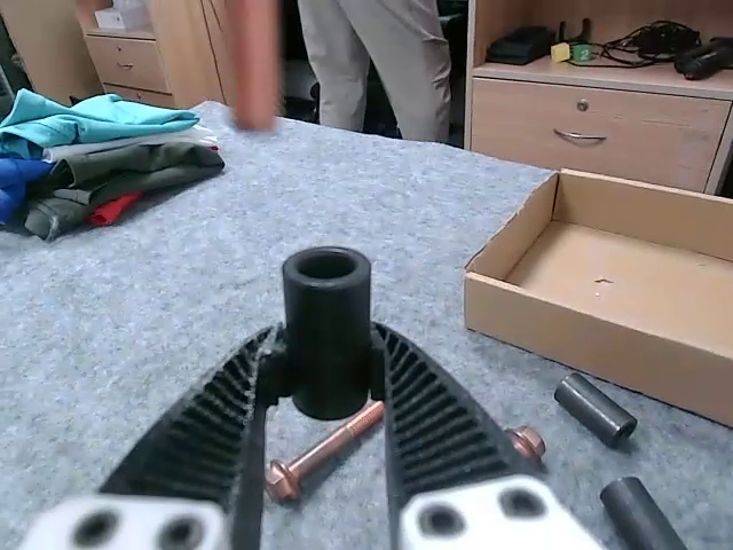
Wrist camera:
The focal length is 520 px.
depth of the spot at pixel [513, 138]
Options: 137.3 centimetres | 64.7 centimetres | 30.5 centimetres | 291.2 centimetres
137.3 centimetres
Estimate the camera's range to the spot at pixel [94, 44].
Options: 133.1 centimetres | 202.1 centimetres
202.1 centimetres
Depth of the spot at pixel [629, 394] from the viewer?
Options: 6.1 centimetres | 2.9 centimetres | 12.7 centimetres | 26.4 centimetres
26.4 centimetres
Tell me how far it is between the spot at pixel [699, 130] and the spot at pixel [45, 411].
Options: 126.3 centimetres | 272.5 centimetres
126.3 centimetres
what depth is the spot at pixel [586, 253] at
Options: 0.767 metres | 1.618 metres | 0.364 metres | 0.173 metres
0.364 metres
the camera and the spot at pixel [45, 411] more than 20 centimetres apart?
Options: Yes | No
Yes
